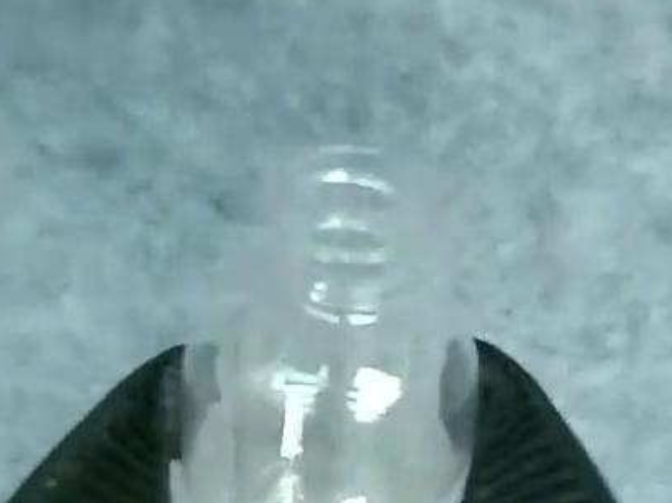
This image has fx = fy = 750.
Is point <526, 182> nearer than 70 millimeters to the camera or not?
no
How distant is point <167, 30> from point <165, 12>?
about 3 millimeters
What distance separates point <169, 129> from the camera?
about 133 millimeters
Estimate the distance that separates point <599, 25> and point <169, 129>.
about 75 millimeters
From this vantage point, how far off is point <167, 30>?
about 124 millimeters
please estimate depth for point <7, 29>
about 126 millimeters
